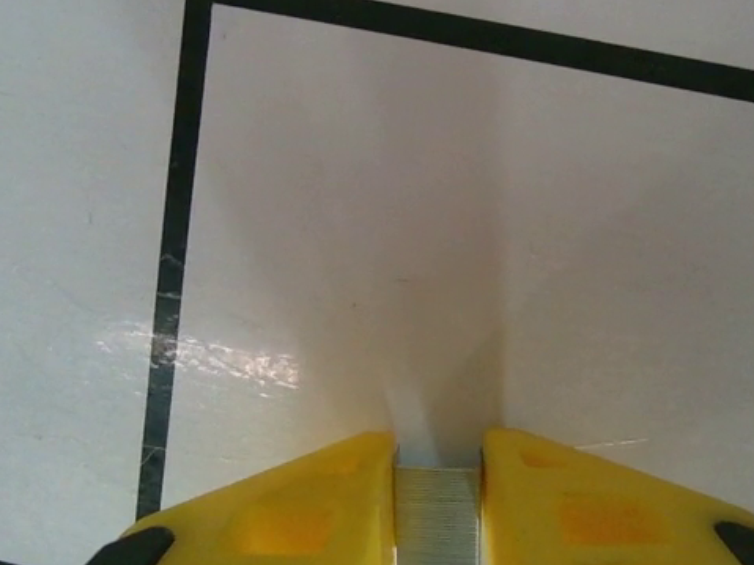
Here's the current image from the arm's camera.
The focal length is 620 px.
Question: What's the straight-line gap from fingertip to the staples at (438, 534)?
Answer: 0.011 meters.

